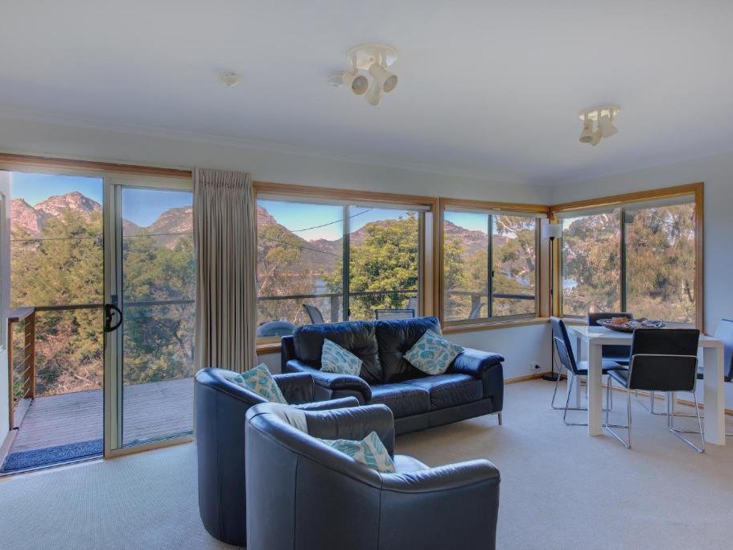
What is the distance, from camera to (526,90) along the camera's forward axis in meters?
2.79

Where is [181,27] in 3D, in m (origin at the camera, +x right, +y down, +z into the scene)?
(-0.83, -1.11, 2.07)

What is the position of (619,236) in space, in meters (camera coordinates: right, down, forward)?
(2.91, -0.45, 5.14)

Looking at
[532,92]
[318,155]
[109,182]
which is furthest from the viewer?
[318,155]

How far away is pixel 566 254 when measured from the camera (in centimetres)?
577

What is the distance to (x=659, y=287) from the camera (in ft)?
15.7

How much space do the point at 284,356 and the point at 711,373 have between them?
11.4ft

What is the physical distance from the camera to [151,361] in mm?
3629

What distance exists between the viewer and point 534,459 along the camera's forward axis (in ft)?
10.7

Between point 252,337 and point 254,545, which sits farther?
point 252,337

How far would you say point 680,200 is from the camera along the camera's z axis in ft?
15.0

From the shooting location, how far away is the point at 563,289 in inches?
229

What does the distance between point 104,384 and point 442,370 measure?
8.93 feet

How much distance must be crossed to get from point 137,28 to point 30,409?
13.7ft

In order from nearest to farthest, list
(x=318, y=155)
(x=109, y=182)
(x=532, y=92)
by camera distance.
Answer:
(x=532, y=92) < (x=109, y=182) < (x=318, y=155)

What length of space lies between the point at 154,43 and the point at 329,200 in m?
2.33

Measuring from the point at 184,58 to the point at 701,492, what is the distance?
3863 mm

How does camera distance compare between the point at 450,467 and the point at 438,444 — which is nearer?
the point at 450,467

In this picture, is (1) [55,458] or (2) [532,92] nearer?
(2) [532,92]

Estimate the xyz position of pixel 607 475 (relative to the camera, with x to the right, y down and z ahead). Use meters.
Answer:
(1.60, 1.33, 2.97)

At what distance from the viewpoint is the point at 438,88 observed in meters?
2.75

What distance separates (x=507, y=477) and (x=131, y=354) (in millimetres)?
2900

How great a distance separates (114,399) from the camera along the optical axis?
3475 millimetres
